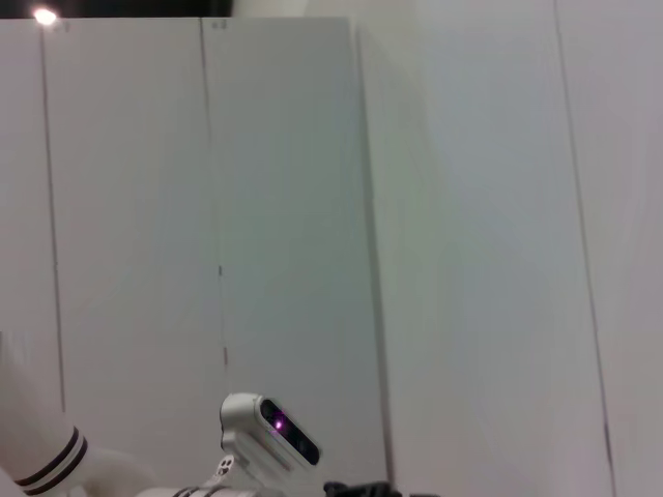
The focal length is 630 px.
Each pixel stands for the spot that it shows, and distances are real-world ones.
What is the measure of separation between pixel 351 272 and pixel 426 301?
324 mm

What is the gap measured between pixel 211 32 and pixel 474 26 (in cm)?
78.7

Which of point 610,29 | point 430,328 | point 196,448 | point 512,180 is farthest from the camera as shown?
point 196,448

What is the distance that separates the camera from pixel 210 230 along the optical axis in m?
1.459

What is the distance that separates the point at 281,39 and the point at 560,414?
1103 mm

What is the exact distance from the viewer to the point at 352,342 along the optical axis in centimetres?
145.4

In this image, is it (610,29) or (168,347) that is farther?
(168,347)

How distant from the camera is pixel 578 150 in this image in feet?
2.380

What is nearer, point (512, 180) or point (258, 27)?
point (512, 180)

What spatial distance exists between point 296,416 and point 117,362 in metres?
0.420

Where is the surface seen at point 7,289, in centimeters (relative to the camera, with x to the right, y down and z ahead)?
(-73.8, 8.4, 141.6)

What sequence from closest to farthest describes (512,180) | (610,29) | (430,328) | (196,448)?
(610,29) < (512,180) < (430,328) < (196,448)

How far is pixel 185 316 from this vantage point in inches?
56.56

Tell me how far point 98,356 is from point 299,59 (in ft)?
2.732

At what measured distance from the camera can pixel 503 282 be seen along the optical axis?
0.877 meters

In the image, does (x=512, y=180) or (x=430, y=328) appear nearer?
(x=512, y=180)

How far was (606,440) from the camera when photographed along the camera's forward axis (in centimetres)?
69.9

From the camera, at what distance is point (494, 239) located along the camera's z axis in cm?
89.5

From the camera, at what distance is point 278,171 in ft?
4.864

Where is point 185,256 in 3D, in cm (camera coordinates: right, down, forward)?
(-35.1, 1.0, 144.9)

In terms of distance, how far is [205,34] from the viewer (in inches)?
59.12

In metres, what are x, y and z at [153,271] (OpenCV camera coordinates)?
(-0.422, 0.046, 1.441)

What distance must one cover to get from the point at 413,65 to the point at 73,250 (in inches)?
33.67
